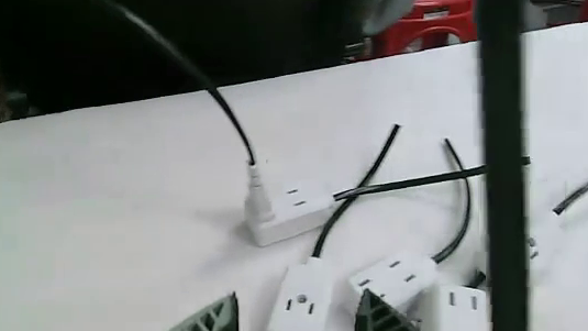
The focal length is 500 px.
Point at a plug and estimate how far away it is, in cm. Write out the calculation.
Pixel: (296, 329)
Opposite edges: (275, 300), (330, 314)
Apparent span = sqrt((330 - 275)^2 + (314 - 300)^2) = 57 px
True span: about 2.7 cm
Depth = focal length * true span / apparent span = 500 * 2.7 / 57 = 23.7 cm
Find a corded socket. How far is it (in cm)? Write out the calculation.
Pixel: (301, 206)
Opposite edges: (249, 226), (332, 195)
Apparent span = sqrt((332 - 249)^2 + (226 - 195)^2) = 89 px
True span: about 5.2 cm
Depth = focal length * true span / apparent span = 500 * 5.2 / 89 = 29.2 cm
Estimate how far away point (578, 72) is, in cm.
34.8
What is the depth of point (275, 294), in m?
0.255
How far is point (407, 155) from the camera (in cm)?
30.7
